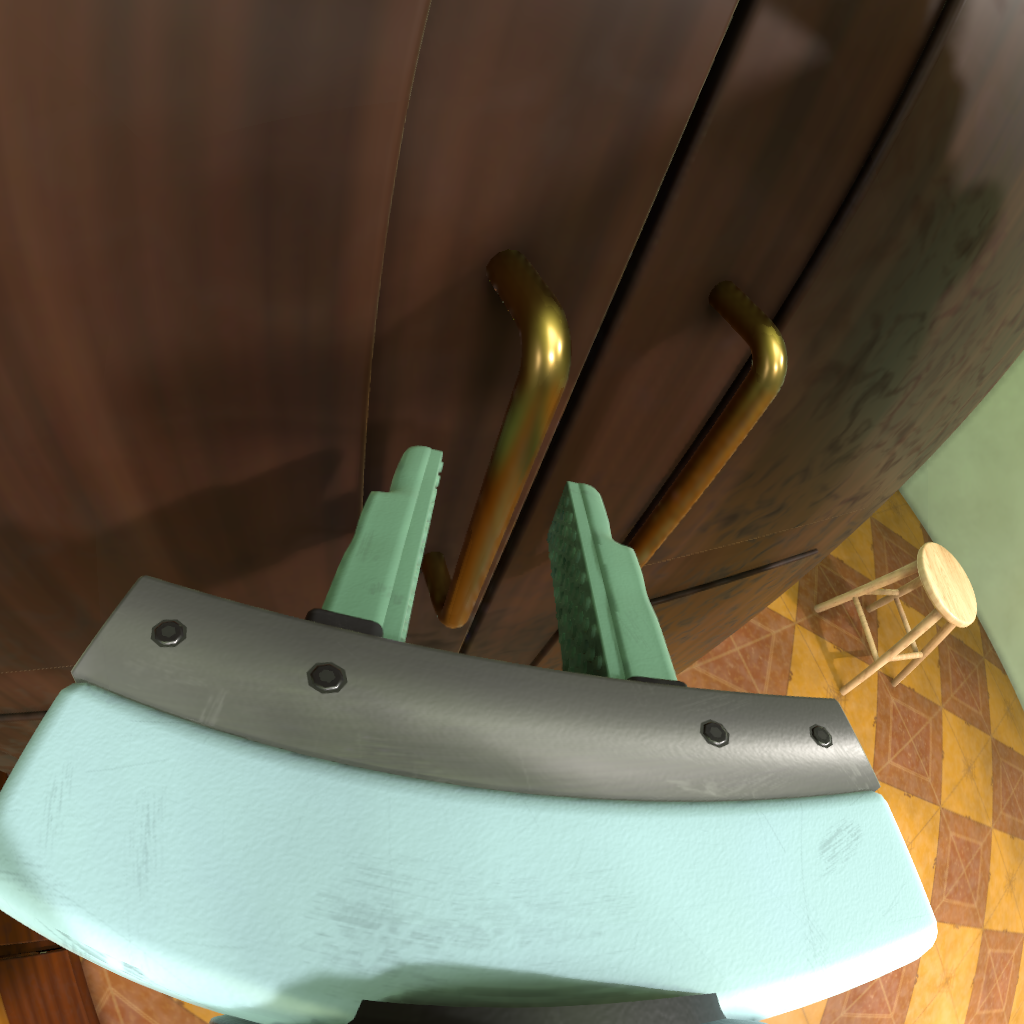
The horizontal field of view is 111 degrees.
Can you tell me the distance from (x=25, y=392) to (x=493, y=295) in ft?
0.44

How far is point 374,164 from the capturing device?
0.09m

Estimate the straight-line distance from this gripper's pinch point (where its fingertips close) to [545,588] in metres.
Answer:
0.19

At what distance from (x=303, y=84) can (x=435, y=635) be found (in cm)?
30.6

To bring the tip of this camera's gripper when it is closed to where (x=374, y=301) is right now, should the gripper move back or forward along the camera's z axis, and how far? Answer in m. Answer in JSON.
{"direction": "back", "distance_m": 0.029}

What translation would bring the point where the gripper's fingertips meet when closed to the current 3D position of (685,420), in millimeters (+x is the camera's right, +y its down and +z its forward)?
(82, -36, 75)

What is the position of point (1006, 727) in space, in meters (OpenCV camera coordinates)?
(2.205, 0.961, 1.485)

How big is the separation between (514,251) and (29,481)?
162mm

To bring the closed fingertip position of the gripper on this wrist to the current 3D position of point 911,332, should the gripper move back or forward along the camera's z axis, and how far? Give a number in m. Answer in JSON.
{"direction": "forward", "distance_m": 0.066}

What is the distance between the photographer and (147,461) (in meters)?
0.13

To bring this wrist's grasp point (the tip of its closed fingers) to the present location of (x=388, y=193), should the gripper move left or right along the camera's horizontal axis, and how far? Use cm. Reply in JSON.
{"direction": "left", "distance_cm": 2.3}

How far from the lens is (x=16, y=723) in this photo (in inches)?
9.15

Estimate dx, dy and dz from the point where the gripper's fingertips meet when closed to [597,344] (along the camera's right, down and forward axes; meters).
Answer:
(0.034, -0.054, 0.025)

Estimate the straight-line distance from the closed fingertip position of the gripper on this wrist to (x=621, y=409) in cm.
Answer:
8.0

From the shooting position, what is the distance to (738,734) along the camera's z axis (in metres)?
0.06

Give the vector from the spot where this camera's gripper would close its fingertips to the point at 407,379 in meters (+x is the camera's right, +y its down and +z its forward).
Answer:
(-0.028, -0.036, 0.004)

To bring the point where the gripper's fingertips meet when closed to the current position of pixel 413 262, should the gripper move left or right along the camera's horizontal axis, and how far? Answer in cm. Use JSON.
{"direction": "left", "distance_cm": 2.1}

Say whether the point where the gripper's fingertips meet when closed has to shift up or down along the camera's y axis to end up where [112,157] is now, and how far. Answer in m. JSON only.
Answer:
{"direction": "up", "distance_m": 0.065}

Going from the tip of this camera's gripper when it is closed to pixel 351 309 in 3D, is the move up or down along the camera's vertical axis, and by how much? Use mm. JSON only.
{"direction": "up", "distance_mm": 46}

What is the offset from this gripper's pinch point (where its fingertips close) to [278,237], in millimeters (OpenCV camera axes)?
(-48, -56, -53)
